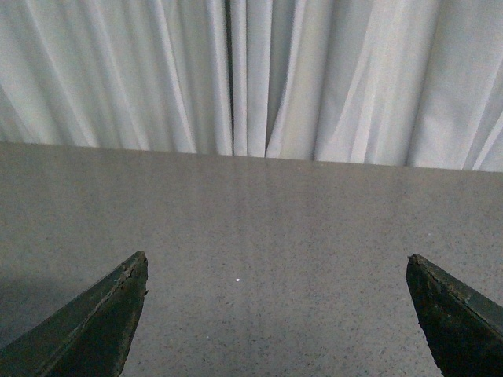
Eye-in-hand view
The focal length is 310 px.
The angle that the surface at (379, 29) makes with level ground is 88°.
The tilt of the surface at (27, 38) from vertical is 4°.
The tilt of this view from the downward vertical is 58°.
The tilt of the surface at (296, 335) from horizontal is 0°.
